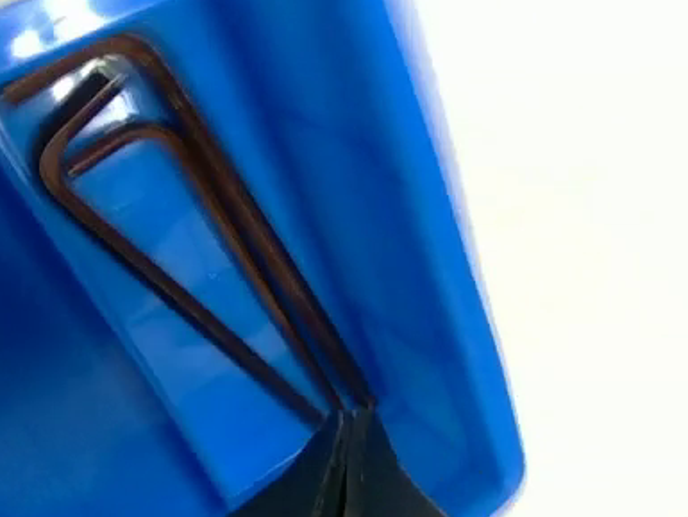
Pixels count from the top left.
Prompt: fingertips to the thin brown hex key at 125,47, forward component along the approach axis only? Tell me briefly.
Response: Approximately 4.8 in.

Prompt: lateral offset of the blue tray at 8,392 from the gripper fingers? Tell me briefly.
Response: 4.7 in left, more or less.

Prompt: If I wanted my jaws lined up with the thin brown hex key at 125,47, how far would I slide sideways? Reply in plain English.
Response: Roughly 2.8 in left for the thin brown hex key at 125,47.

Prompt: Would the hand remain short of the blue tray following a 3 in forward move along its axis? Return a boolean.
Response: False

